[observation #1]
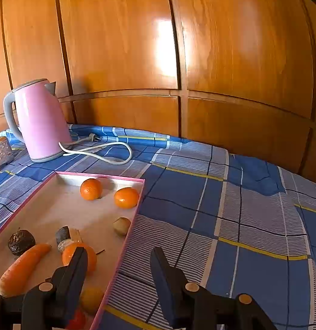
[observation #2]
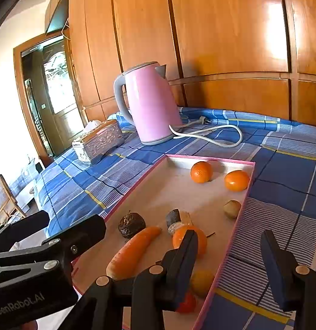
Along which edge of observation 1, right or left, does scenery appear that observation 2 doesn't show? Right
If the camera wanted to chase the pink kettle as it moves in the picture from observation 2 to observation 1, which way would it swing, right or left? Left
